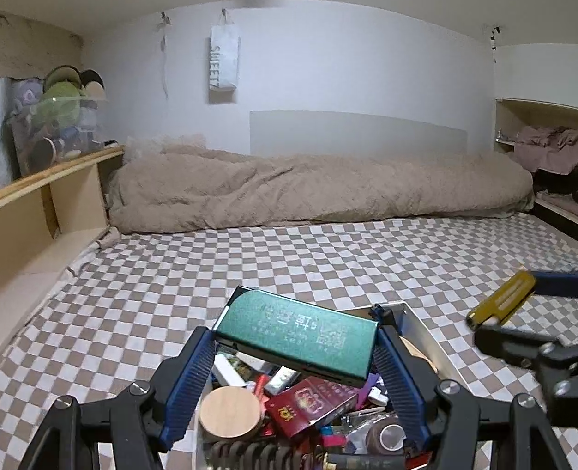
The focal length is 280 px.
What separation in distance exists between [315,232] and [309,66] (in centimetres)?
75.1

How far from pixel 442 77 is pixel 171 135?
4.428 feet

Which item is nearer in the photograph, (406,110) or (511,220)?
(511,220)

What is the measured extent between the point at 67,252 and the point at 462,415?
1.008 metres

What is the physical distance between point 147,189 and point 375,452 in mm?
988

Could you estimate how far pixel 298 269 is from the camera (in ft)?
2.373

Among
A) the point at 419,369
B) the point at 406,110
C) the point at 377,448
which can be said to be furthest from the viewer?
the point at 406,110

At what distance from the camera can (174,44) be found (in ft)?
3.166

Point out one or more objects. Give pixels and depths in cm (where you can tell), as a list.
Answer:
- green box (294, 334): 10.2 cm
- wooden shelf (18, 228)
- lighter (502, 299): 12.7 cm
- white container (424, 335): 35.3 cm
- beige duvet (318, 190): 102.2 cm

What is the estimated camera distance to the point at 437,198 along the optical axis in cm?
99.8

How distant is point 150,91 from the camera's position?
1035 mm

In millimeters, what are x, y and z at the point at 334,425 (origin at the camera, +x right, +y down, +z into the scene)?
(46, 191, 237)

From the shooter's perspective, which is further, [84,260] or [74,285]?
[84,260]

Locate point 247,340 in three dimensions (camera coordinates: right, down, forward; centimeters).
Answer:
(-1.6, 3.9, 10.0)

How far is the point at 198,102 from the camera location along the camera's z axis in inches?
42.96

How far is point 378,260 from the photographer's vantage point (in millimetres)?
759

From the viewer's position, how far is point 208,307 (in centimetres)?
58.1

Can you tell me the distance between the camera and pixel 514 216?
103.7 centimetres
